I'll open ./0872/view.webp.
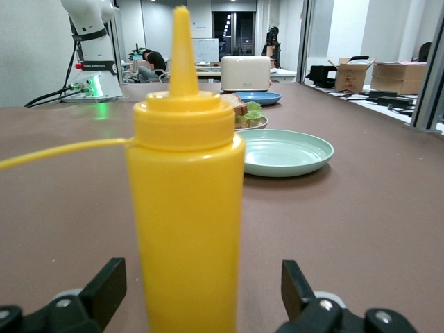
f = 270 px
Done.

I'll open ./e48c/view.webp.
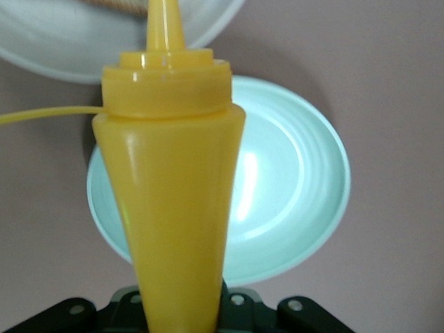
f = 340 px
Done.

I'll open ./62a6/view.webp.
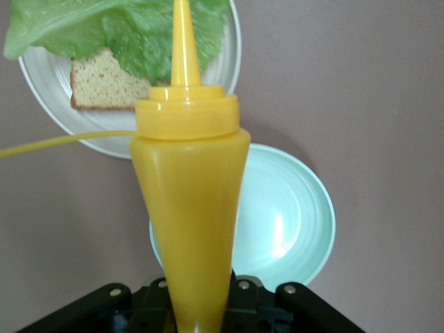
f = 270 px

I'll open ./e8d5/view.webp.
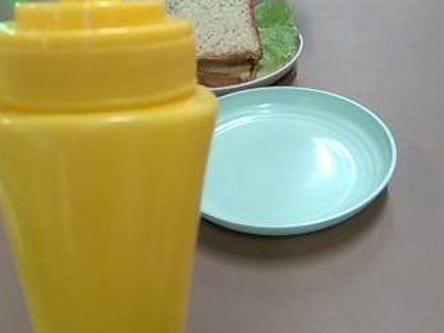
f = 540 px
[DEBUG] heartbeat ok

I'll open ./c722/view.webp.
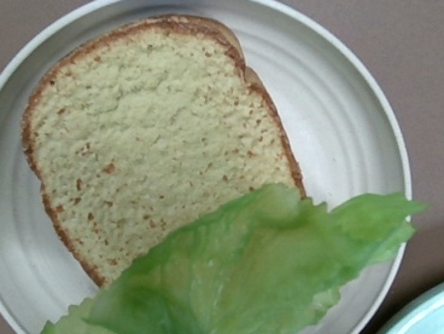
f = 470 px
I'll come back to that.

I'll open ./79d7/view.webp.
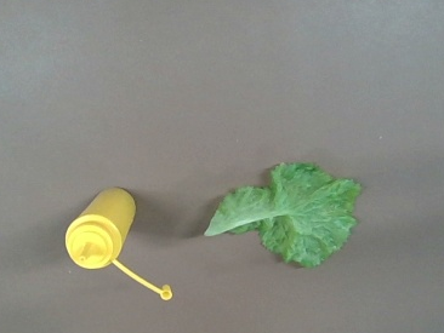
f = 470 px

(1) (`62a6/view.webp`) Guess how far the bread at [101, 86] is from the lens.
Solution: 24.9cm
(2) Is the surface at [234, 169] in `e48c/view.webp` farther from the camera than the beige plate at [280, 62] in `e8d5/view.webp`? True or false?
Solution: false
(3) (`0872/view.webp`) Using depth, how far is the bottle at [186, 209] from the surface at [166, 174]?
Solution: 1.4cm
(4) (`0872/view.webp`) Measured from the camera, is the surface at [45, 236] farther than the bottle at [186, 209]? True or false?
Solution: true
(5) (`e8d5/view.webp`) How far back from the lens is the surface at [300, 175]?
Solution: 47.6cm
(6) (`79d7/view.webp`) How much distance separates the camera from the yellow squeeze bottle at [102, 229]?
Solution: 37.4cm
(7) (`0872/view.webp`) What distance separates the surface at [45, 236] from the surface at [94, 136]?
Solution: 37.3cm
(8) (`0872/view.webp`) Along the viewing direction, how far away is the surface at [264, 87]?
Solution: 123.8cm
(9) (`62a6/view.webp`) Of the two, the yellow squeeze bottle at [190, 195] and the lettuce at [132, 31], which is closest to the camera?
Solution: the yellow squeeze bottle
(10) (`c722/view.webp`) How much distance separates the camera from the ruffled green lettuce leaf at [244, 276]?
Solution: 14.2cm
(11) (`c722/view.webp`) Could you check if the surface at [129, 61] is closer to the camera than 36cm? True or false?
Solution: true
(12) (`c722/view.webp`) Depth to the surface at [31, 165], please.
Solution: 19.7cm
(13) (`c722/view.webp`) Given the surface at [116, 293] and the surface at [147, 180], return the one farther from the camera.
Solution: the surface at [147, 180]
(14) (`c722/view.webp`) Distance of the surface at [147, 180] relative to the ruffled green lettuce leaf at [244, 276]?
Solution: 7.6cm
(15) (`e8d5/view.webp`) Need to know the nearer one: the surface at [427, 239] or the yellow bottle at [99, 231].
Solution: the yellow bottle at [99, 231]
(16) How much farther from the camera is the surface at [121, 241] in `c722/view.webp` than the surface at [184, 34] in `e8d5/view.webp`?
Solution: 11.7cm
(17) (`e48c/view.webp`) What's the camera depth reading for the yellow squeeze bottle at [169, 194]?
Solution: 9.2cm
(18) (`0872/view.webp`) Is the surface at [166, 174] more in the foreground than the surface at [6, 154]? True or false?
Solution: true
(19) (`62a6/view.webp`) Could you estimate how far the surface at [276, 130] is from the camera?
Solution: 28.0cm
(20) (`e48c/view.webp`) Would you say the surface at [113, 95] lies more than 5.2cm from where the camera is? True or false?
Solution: true
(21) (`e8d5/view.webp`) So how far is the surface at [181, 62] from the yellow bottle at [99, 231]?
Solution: 3.1cm
